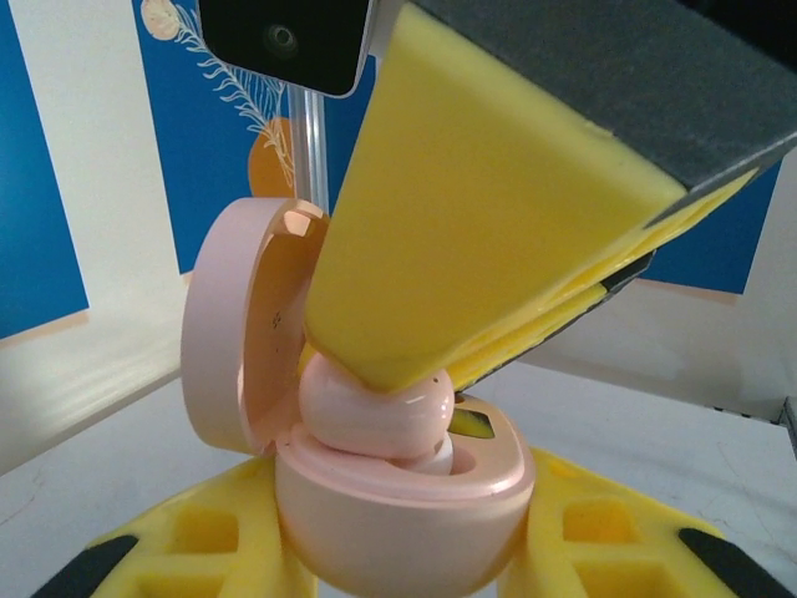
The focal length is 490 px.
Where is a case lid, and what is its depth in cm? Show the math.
Pixel: (242, 348)
Opposite edges: (228, 449), (266, 200)
Size in the image = √((266 - 228)² + (449 - 200)²) = 252 px
Physical size ≈ 4.0 cm
Depth = focal length · physical size / size in the image = 490 · 4.0 / 252 = 7.8 cm
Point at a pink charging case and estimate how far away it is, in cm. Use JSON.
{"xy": [377, 528], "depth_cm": 6.3}
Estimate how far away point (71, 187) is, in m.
0.514
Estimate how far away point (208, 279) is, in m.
0.070
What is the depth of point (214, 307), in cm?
6.9
